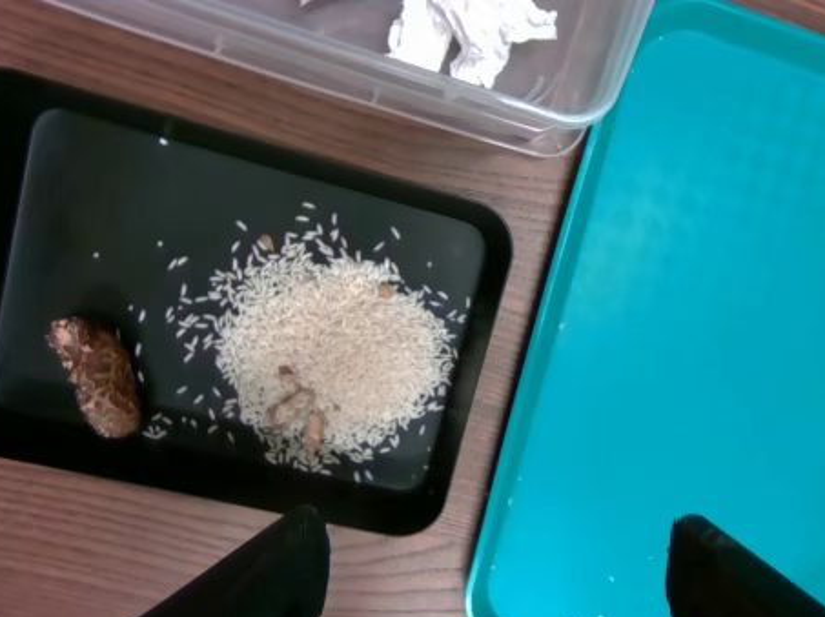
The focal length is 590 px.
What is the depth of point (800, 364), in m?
0.380
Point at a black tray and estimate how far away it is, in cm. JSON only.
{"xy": [84, 175], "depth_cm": 31.2}
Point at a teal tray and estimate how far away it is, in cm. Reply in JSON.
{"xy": [813, 217], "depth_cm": 36.7}
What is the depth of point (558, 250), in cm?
34.2
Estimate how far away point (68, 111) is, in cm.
30.6
